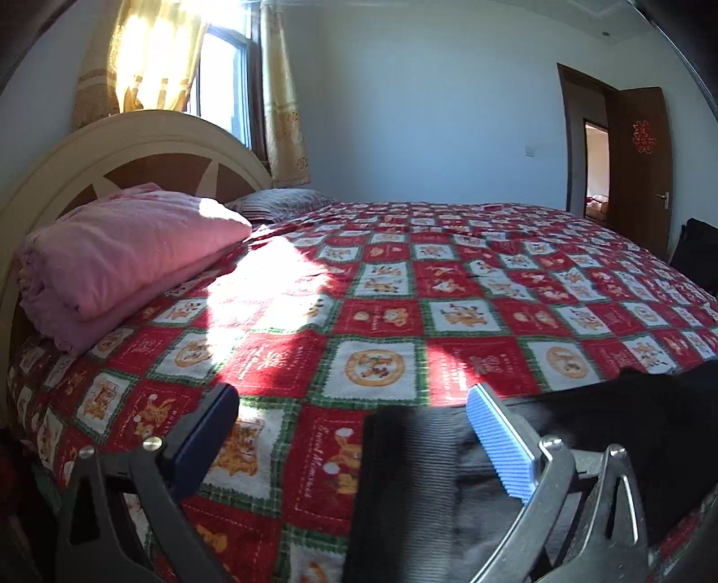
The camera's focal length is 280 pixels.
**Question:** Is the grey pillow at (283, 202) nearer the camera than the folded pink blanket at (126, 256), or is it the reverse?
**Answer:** folded pink blanket

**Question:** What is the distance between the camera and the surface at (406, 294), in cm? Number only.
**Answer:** 34.4

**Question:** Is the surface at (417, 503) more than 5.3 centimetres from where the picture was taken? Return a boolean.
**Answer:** true

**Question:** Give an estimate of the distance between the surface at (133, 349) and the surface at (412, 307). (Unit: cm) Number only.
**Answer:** 34.2

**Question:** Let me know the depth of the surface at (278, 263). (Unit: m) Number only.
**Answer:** 0.491

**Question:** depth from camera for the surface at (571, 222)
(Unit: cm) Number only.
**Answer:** 85.7

